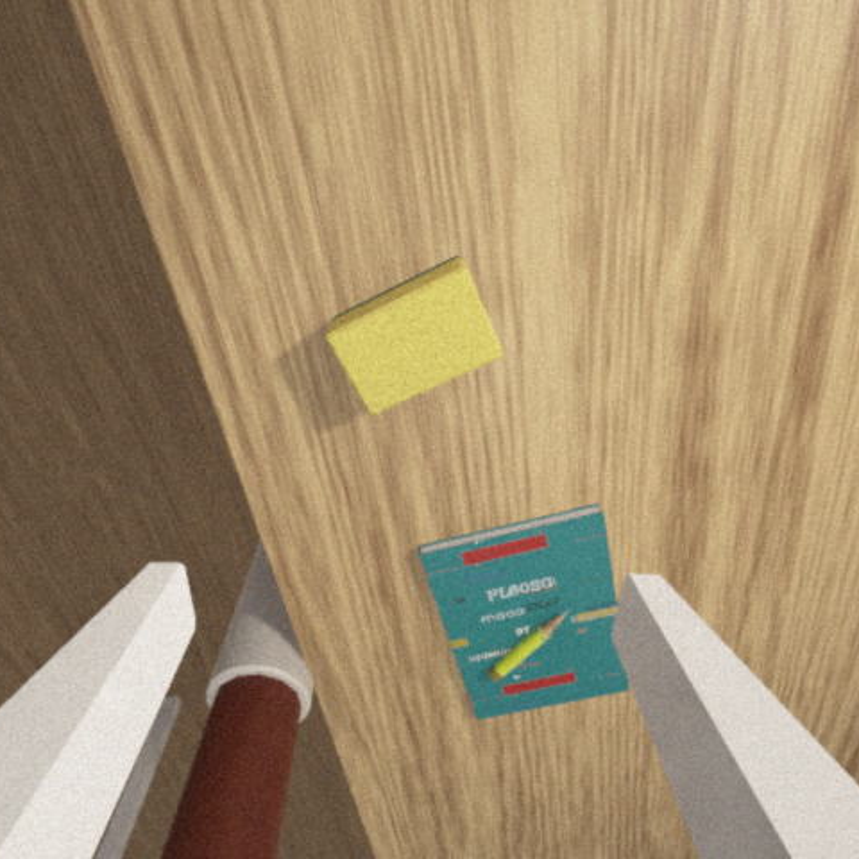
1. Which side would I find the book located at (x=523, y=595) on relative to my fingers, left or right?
right
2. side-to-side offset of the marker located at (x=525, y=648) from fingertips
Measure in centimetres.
9cm to the right
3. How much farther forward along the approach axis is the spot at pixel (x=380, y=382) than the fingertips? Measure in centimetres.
approximately 21cm
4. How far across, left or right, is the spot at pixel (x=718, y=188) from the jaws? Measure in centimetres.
17cm to the right
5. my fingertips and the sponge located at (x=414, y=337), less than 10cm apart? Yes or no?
no
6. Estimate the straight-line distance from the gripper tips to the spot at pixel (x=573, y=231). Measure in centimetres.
approximately 27cm
